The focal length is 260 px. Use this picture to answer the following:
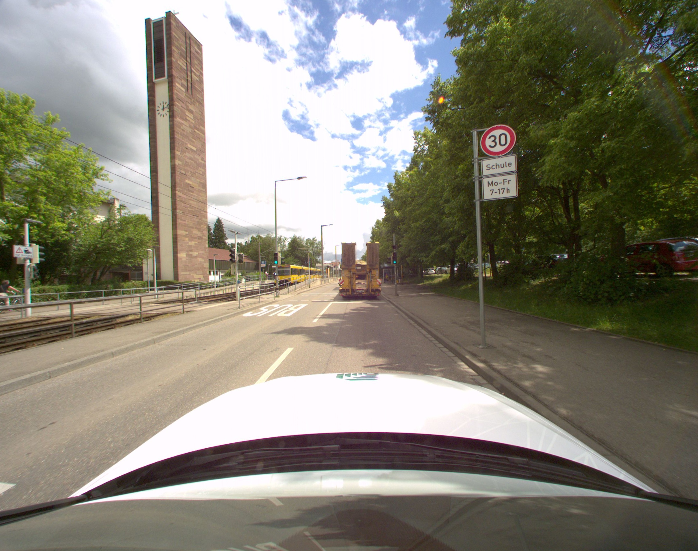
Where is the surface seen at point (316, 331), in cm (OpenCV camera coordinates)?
(-101, 154, 708)

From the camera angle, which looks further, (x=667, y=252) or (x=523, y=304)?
(x=667, y=252)

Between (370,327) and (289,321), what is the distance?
299 centimetres

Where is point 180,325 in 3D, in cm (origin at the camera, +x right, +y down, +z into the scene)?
(-498, 146, 752)

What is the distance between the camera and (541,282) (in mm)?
12665

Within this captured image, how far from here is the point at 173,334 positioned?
6682 mm

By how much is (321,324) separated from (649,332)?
7.33 m

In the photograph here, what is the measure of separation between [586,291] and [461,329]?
20.3 ft

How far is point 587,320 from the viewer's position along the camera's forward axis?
6505mm

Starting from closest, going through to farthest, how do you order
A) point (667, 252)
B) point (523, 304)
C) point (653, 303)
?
point (653, 303) → point (523, 304) → point (667, 252)

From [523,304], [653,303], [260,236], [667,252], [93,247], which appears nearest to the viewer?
[653,303]

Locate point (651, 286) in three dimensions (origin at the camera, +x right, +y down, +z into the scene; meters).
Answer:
(9.80, 0.39, 8.60)

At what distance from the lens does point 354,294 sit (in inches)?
615

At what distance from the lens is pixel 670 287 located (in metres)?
8.32

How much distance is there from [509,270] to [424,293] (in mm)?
5240

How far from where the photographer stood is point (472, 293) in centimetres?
1342

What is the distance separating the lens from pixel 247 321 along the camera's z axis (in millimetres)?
8632

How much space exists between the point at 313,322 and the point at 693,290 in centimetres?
1095

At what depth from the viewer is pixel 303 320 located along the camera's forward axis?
8788 millimetres

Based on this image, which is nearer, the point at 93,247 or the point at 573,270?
the point at 573,270

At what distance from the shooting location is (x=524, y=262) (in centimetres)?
1577

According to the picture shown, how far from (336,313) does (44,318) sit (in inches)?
492

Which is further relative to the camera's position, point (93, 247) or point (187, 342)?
point (93, 247)
